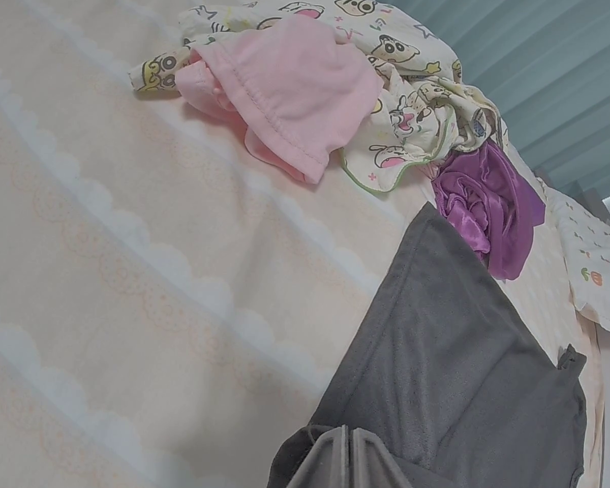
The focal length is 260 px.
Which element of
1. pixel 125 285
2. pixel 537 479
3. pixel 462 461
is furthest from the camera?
pixel 537 479

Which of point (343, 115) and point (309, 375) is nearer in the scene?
point (309, 375)

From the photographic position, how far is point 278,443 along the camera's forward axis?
109 millimetres

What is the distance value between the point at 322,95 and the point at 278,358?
6.81 inches

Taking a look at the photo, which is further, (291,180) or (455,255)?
(455,255)

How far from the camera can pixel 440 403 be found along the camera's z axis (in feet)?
0.493

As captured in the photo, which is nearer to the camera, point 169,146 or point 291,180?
point 169,146

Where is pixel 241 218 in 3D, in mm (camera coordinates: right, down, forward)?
(-37, -15, 157)

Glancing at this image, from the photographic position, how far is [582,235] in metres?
0.616

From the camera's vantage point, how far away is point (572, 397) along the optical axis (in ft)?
0.923

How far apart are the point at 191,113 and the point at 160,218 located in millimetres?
87

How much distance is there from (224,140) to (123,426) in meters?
0.172

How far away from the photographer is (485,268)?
24.9 centimetres

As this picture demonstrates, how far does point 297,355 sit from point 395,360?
0.227 ft

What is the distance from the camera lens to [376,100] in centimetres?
19.6

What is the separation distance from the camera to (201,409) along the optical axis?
0.103 metres

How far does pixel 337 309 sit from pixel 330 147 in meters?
0.113

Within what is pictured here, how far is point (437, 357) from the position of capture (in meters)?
0.169

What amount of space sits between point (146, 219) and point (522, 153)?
1681mm

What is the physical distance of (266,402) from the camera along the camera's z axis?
117 millimetres

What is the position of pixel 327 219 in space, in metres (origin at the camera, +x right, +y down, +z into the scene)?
(0.015, -0.018, 0.188)

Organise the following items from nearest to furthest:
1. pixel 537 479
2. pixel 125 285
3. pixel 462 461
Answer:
pixel 125 285
pixel 462 461
pixel 537 479

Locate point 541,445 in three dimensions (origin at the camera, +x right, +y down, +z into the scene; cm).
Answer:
(31.1, 25.5, 19.3)
